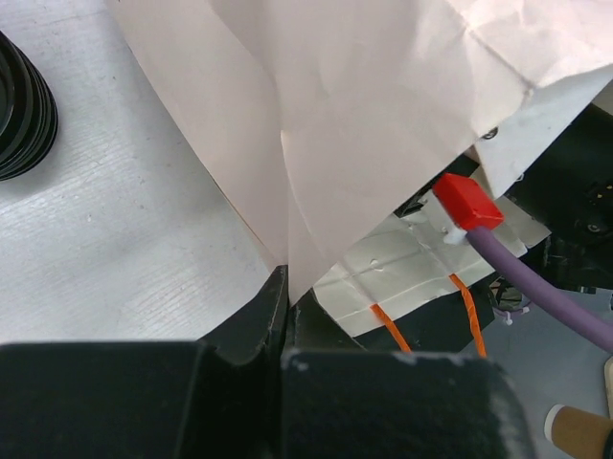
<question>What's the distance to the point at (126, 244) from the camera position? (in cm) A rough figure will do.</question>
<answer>approximately 29 cm</answer>
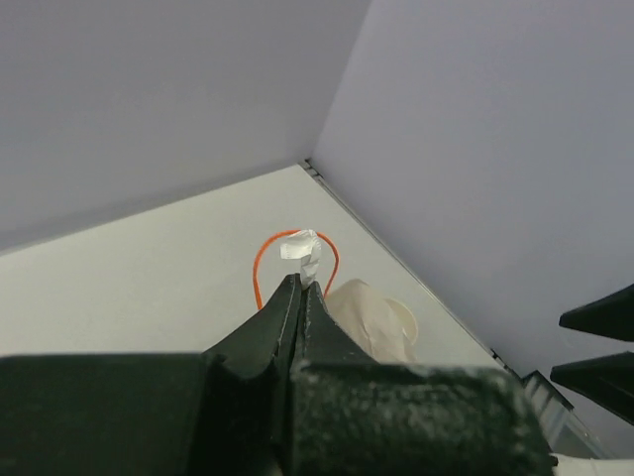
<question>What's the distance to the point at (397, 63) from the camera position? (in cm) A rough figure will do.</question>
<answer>approximately 80 cm</answer>
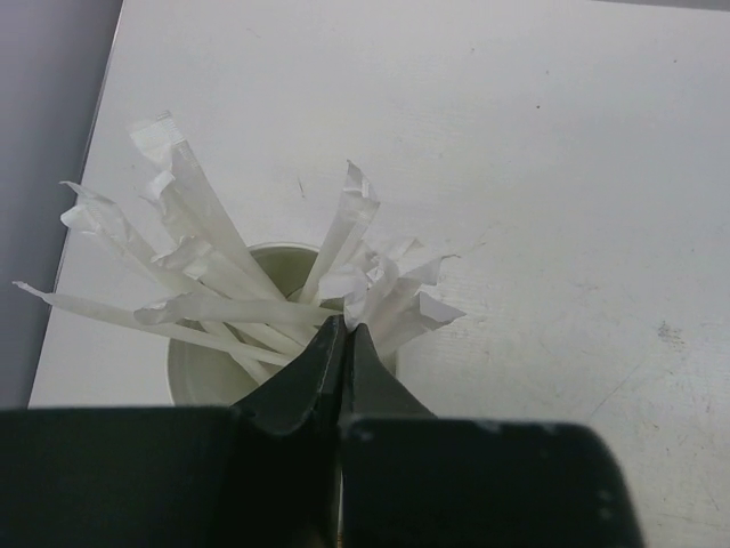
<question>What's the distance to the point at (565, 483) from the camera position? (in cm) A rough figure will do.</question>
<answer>approximately 3 cm</answer>
